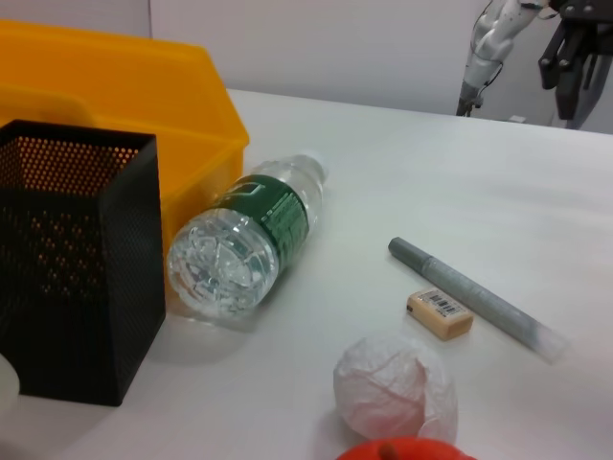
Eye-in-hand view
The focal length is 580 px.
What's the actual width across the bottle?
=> About 6.0 cm, judging by the image.
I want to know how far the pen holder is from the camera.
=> Maybe 23.9 cm.
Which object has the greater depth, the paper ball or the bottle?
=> It would be the bottle.
